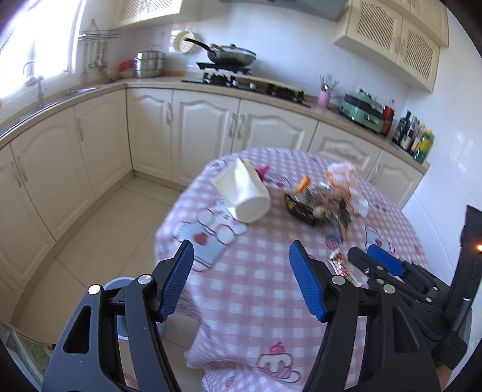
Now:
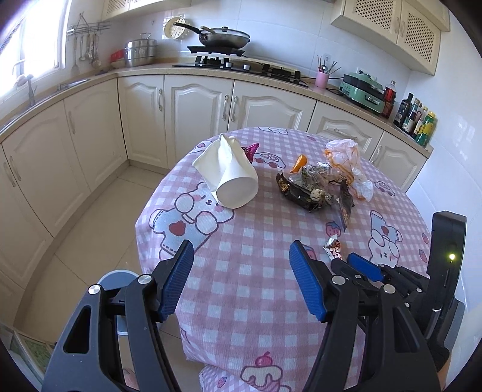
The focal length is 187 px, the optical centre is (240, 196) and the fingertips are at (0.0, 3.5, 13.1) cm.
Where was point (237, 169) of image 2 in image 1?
[252, 189]
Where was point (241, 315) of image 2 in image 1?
[257, 311]
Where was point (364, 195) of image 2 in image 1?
[360, 212]
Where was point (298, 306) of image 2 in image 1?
[303, 304]
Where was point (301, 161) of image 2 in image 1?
[305, 182]
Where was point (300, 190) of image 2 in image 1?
[304, 208]
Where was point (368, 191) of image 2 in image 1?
[364, 208]
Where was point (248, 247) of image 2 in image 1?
[262, 255]
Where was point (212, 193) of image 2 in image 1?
[229, 208]
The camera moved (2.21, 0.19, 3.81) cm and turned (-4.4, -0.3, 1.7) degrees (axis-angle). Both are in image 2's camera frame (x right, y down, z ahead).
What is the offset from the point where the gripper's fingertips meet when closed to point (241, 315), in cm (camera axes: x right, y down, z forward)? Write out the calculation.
In image 1: (257, 311)
Lens distortion: noticeable, but triangulation still works here
Without the rotation = (257, 311) rotated by (4.4, 0.3, -1.7) degrees = (260, 292)
Disparity in y = 292 − 315 = -23 px
Pixels from centre = 292 − 196 = 96 px
Depth = (focal length × move down − pixels from centre × move ahead) ÷ disparity = (187 × 0.19 − 96 × 3.81) ÷ (-23) = (35.53 − 365.76) ÷ (-23) = -330.23 ÷ (-23) = 14.4 cm
Right of the camera ≈ 0.0 cm
Down from the camera ≈ 10.8 cm
From the fingertips = (right, down, depth) − fingertips = (0.0, 10.8, 14.4) − (0.0, 3.5, 13.1) = (0.0, 7.3, 1.3) cm
Between the fingers? no
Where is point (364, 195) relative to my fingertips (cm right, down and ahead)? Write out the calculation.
In image 1: (360, 212)
Lens distortion: too large to triangulate
Estimated depth ≈ 27.6 cm
Right of the camera ≈ 21.6 cm
Down from the camera ≈ -0.2 cm
From the fingertips = (right, down, depth) − fingertips = (21.6, -0.2, 27.6) − (0.0, 3.5, 13.1) = (21.6, -3.7, 14.5) cm
Between the fingers? no
